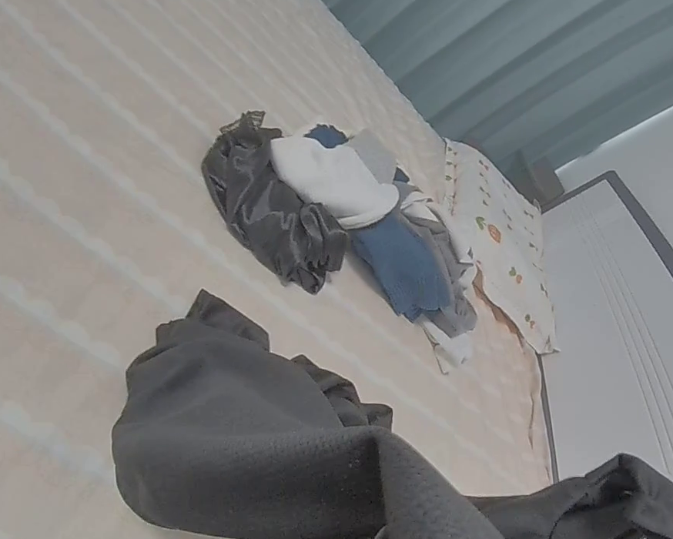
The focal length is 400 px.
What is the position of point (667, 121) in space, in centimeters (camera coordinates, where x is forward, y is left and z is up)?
(120.5, -126.0, 64.3)

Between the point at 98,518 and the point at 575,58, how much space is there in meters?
1.843

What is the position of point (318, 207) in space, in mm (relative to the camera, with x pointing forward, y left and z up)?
(470, 22, 72)

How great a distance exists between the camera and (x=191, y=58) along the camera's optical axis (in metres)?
0.552

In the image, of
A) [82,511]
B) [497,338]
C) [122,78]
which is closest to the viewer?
[82,511]

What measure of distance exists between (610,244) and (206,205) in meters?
1.067

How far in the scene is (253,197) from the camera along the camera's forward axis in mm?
459

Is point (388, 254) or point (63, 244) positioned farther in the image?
point (388, 254)

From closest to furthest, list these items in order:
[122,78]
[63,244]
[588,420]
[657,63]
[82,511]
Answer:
[82,511]
[63,244]
[122,78]
[588,420]
[657,63]

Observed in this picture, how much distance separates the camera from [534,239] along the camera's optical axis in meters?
1.170

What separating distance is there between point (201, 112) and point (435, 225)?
380 millimetres

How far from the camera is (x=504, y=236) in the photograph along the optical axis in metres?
0.910

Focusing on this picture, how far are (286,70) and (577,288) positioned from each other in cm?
89.6

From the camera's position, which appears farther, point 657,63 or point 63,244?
point 657,63

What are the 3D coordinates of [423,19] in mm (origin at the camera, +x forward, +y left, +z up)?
(1407, -294, 974)

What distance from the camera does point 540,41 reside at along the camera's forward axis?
1.324 m

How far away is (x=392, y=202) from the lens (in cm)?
53.7

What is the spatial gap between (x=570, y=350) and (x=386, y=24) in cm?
136.5

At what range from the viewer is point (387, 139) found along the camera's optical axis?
37.24 inches

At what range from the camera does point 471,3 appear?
131.9 centimetres

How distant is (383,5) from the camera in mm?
1413

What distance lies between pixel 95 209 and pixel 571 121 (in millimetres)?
1753

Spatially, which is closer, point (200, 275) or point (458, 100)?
point (200, 275)
